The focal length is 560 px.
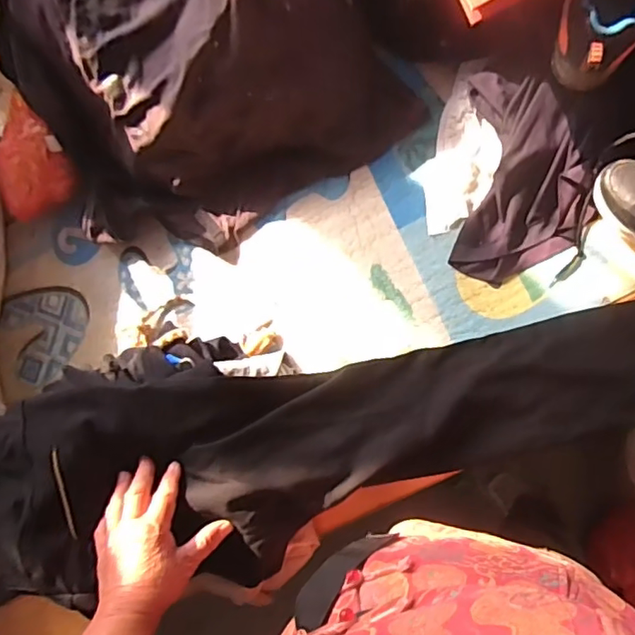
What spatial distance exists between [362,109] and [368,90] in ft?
0.073

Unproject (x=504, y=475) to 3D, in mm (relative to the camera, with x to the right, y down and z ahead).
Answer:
(423, 356, 1175)

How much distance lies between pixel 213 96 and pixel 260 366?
12.07 inches

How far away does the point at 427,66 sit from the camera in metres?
0.720

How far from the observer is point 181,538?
54.7 centimetres

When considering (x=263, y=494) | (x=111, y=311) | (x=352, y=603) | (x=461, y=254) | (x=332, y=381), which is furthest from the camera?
(x=111, y=311)

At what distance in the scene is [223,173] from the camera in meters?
0.761

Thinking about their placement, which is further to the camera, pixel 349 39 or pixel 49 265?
pixel 49 265

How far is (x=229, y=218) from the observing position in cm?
77.7

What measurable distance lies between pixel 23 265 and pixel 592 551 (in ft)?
3.684

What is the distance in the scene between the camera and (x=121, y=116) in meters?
0.753

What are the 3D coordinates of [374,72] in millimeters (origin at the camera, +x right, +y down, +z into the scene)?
(76, -287, 723)

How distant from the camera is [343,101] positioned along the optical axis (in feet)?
2.308

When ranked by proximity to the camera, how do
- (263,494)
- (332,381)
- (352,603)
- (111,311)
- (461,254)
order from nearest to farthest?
(352,603) < (263,494) < (332,381) < (461,254) < (111,311)

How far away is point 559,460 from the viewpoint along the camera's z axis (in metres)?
1.178

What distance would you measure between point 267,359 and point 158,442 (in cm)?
16.6

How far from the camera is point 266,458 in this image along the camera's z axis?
560mm

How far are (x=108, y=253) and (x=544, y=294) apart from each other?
1.891 ft

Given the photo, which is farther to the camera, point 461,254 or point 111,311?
point 111,311

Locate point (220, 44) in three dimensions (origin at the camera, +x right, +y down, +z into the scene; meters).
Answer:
(-0.093, -0.283, 0.680)

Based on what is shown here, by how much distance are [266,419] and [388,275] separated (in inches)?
9.41

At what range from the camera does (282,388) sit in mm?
595

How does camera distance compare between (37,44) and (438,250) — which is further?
(37,44)
